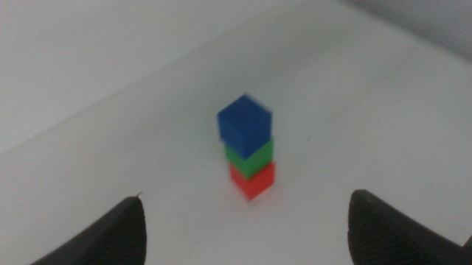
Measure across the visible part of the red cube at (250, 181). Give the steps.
Physical span ≈ 6.0 cm
Edges: (234, 181), (274, 181)
Span in pixels = 274 - 234 = 40 px
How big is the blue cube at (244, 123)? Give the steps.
Physical span ≈ 6.8 cm
Edges: (230, 105), (262, 146)
Span in pixels = √((262 - 230)² + (146 - 105)²) = 52 px
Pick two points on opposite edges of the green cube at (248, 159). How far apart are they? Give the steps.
Physical span ≈ 5.8 cm
Edges: (231, 162), (272, 157)
Span in pixels = √((272 - 231)² + (162 - 157)²) = 41 px
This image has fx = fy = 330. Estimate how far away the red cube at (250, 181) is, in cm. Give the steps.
Depth = focal length · physical span / span in pixels = 330 · 6.0 / 40 = 49.5 cm
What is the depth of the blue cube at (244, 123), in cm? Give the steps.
Depth = focal length · physical span / span in pixels = 330 · 6.8 / 52 = 43.2 cm
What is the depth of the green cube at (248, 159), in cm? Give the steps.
Depth = focal length · physical span / span in pixels = 330 · 5.8 / 41 = 46.7 cm
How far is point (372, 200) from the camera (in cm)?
10.5
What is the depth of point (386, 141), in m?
0.54
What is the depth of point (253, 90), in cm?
64.1
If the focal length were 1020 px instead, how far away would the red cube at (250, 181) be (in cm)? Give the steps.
Depth = focal length · physical span / span in pixels = 1020 · 6.0 / 40 = 153.0 cm
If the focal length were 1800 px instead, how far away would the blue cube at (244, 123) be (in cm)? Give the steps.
Depth = focal length · physical span / span in pixels = 1800 · 6.8 / 52 = 235.4 cm
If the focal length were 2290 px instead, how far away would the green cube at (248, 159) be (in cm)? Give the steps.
Depth = focal length · physical span / span in pixels = 2290 · 5.8 / 41 = 324.0 cm
